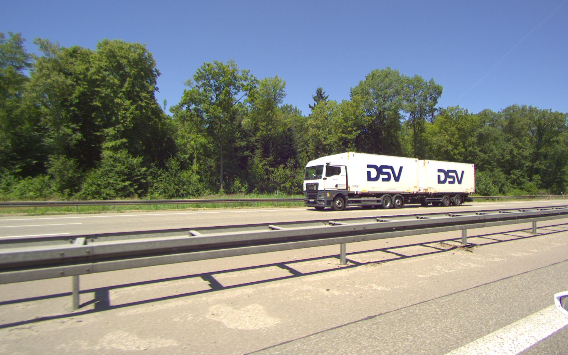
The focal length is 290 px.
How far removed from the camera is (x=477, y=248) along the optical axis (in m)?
6.59

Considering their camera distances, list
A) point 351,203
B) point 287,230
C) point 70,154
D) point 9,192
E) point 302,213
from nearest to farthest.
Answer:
point 287,230
point 302,213
point 351,203
point 9,192
point 70,154

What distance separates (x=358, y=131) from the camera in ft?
215

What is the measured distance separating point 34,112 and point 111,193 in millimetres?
17564

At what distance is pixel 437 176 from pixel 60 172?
38.8 meters

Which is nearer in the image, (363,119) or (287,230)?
(287,230)

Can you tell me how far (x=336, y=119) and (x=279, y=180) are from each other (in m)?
19.1

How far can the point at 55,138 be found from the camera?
104 ft

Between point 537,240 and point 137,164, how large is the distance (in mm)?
37219

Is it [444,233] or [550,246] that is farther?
[444,233]

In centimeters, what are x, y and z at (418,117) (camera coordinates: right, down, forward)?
(2749, -1243, 6041)

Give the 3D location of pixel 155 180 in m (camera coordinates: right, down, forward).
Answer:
(-16.32, 0.13, 36.36)

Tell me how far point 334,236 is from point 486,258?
336cm

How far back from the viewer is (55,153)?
32.0 metres

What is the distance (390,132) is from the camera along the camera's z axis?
62.4 meters

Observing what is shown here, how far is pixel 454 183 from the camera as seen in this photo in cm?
2742

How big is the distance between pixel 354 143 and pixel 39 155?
56.2m

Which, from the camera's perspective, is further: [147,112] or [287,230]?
[147,112]

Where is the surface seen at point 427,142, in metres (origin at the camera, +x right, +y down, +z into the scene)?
(33.85, -8.64, 69.74)

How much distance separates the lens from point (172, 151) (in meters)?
45.6

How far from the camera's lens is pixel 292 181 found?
46848 mm

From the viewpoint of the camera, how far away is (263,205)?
23.8m

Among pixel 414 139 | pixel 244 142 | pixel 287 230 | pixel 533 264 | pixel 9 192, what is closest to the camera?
pixel 287 230
